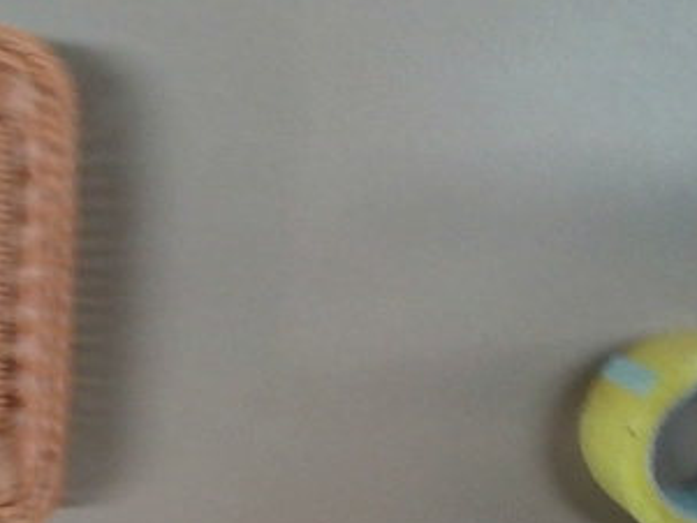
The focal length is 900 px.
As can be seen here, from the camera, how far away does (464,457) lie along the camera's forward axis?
0.506m

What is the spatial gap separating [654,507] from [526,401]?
0.274ft

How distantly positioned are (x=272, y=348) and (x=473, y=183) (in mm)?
135

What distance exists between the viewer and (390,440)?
1.637 ft

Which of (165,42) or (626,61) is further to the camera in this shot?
(626,61)

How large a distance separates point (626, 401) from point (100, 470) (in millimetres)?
280

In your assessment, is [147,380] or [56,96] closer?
[56,96]

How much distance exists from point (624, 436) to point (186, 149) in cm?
26.5

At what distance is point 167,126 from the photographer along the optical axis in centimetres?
46.5

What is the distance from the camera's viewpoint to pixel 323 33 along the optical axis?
471 millimetres

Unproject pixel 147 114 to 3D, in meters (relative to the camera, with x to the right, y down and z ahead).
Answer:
(-0.104, -0.075, 0.463)

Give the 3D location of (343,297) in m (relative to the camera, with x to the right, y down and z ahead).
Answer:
(-0.004, 0.020, 0.487)

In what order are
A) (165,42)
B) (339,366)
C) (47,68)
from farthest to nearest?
1. (339,366)
2. (165,42)
3. (47,68)

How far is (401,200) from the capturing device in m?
0.485

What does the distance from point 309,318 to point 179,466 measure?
110 mm

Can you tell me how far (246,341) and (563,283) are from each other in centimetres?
17.1

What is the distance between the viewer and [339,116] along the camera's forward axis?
1.562 ft

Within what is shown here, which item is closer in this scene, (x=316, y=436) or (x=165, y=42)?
(x=165, y=42)

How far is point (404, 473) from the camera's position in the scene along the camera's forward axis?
0.502 meters

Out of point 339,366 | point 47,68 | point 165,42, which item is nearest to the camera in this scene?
point 47,68

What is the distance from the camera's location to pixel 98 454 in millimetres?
478

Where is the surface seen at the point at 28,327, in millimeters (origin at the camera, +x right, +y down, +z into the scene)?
(-161, 32, 436)

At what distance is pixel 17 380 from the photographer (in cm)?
45.9
